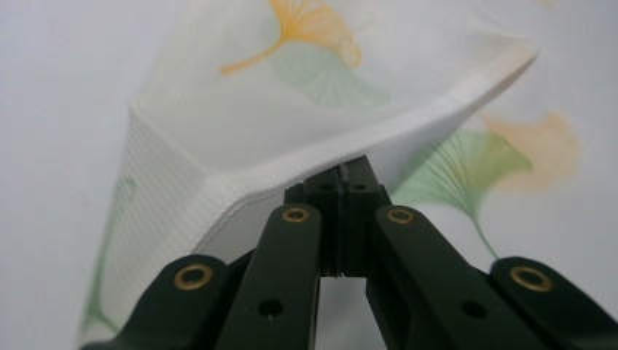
The surface at (82, 56) to the surface at (34, 282), how far in mm?
=> about 107mm
The surface at (388, 78) to the surface at (360, 271), how far in mm?
=> about 91mm
The surface at (605, 130) to the surface at (442, 51), how far in mm?
=> about 70mm
What is the depth value of the surface at (442, 51) in mm?
=> about 145mm
